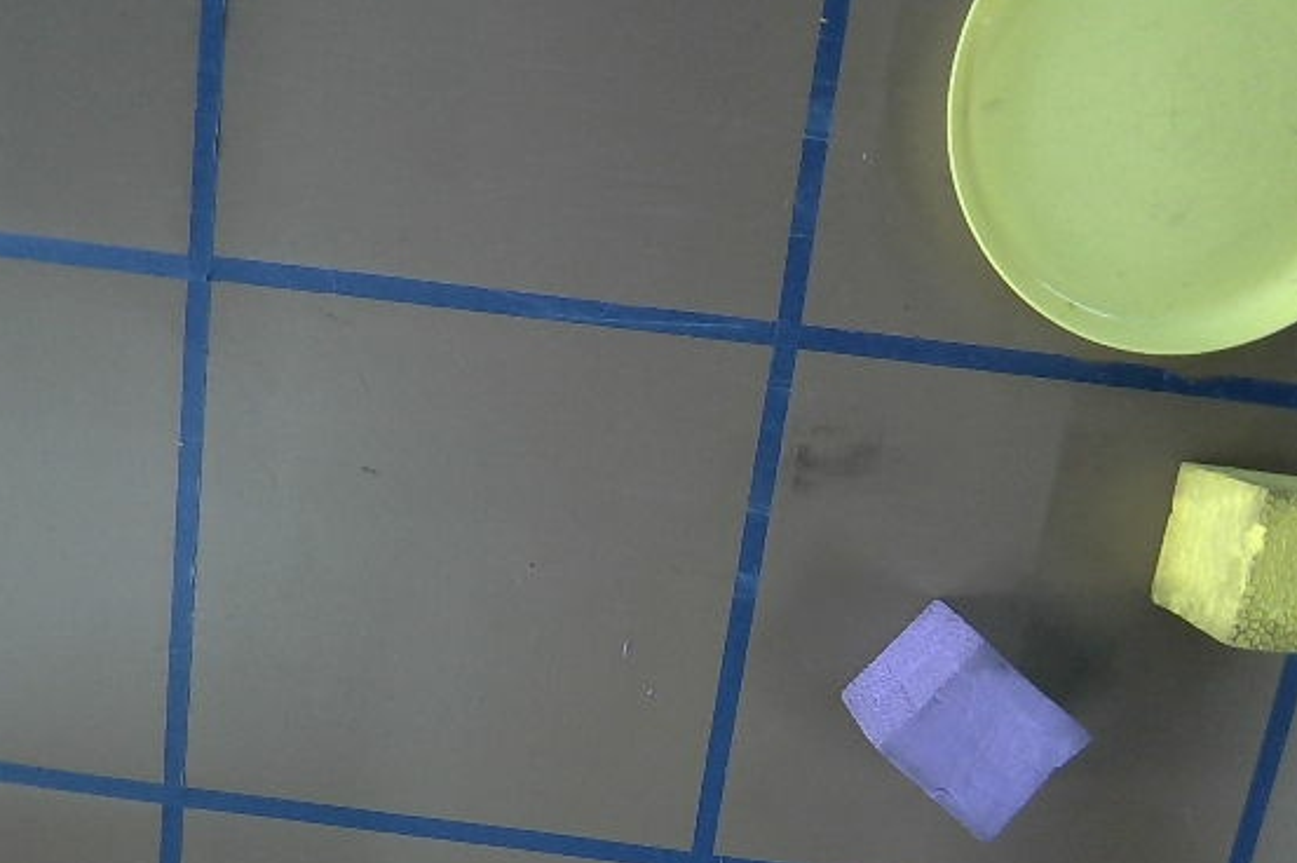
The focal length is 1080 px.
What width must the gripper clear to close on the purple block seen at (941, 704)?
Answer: 79 millimeters
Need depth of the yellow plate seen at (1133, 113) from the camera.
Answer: 419 millimeters
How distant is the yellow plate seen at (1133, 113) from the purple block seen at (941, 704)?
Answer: 241 millimeters
